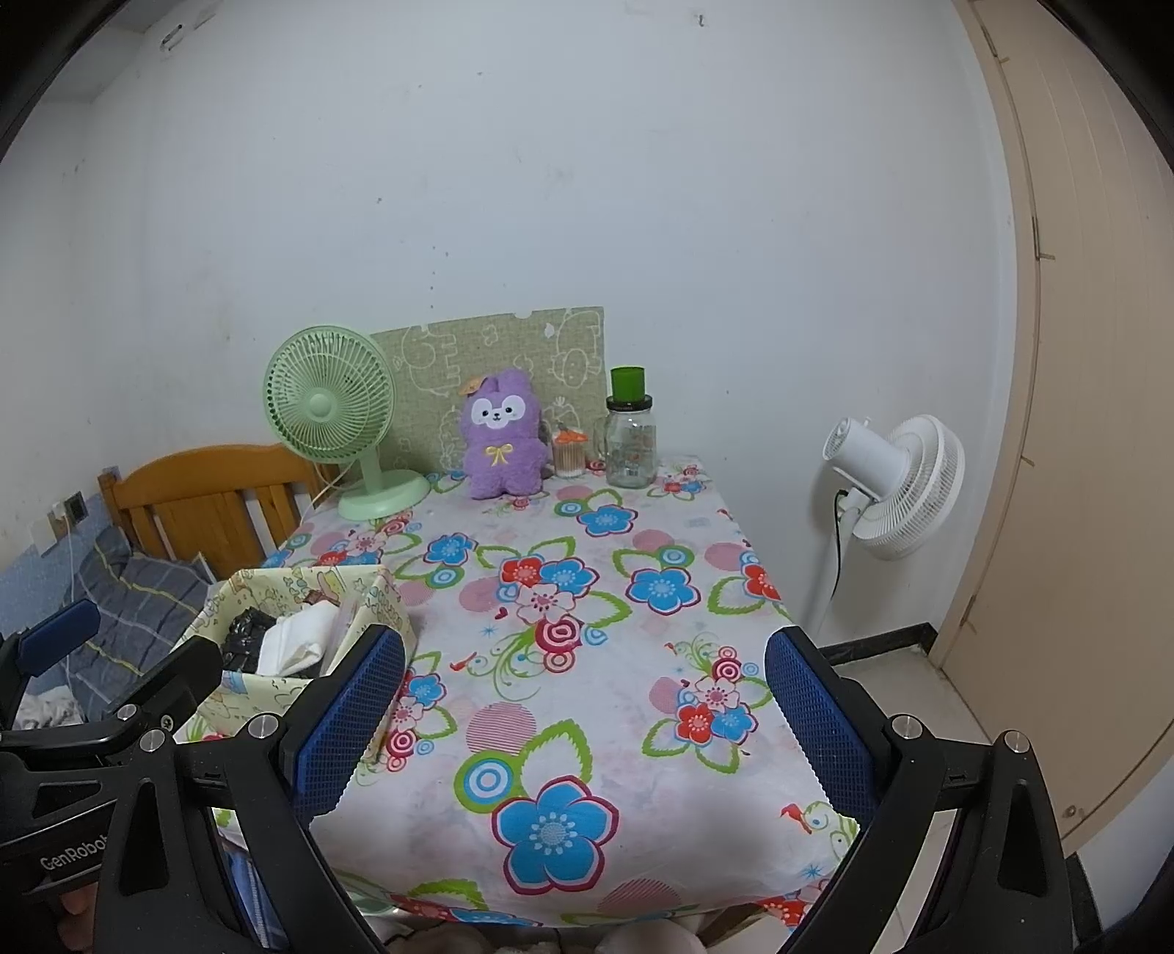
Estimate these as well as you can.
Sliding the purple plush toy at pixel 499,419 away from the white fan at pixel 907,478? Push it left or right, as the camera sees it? Left.
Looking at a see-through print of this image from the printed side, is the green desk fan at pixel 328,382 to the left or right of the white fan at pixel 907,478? Left.
